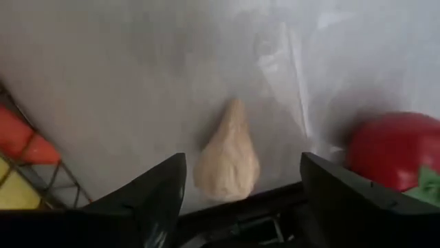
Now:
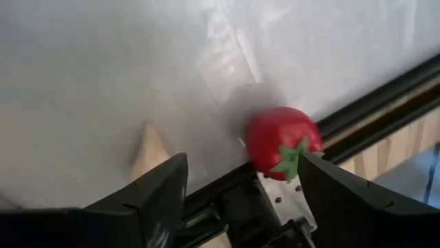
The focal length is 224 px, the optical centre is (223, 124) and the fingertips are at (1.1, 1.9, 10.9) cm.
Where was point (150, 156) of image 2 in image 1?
[232, 140]
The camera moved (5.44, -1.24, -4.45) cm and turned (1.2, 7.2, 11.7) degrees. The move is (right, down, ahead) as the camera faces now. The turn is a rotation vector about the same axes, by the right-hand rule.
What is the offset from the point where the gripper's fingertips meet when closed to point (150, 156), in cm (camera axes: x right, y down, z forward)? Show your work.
Same point in image 1: (232, 140)
Lens distortion: small
With the camera's turn undone = (232, 140) rotated by (-1.2, -7.2, -11.7) degrees = (208, 145)
Disparity in x = 208 - 150 = 58 px
Pixels from centre = 208 - 223 = -15 px
Depth = (focal length * move right - pixels from centre * move ahead) / disparity = (224 * 5.44 - (-15) * (-4.45)) / 58 = (1218.56 - 66.75) / 58 = 1151.81 / 58 = 19.9 cm
Right of the camera = (x - centre x) * depth / focal length = (150 - 223) * 19.9 / 224 = -6.5 cm
Down from the camera = (y - centre y) * depth / focal length = (156 - 124) * 19.9 / 224 = 2.8 cm
From the fingertips = (right, down, depth) - fingertips = (-6.5, 2.8, 19.9) - (1.1, 1.9, 10.9) = (-7.6, 0.9, 9.0) cm
Between the fingers? no
